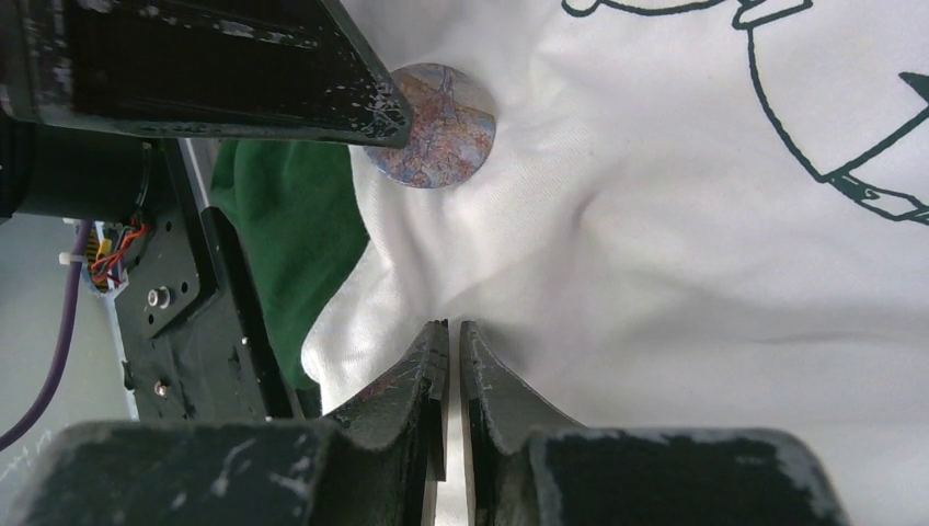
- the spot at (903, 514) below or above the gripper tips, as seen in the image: below
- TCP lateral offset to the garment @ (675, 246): right by 63 mm
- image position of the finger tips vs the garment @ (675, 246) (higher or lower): lower
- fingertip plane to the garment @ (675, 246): 10 mm
